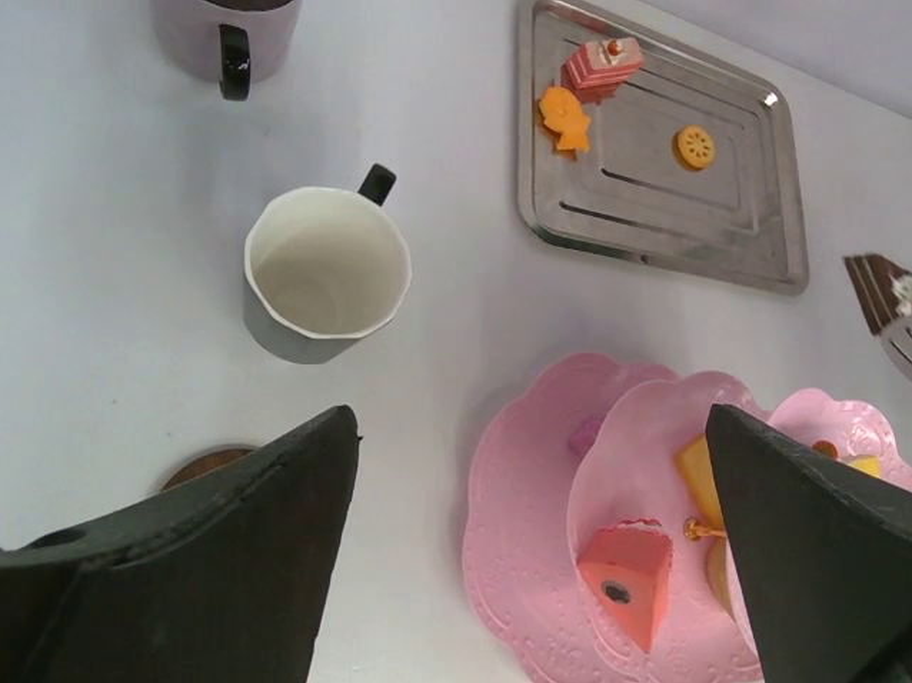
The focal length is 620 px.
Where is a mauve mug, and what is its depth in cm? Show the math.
Position in the image: (226, 35)
Edges: (165, 49), (288, 49)
Span in the image = 288 - 165 = 123 px
Physical span ~ 7.5 cm
Depth = focal length * physical span / span in the image = 620 * 7.5 / 123 = 37.8 cm
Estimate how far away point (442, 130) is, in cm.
49.3
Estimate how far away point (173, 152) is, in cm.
39.5
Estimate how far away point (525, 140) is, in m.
0.521
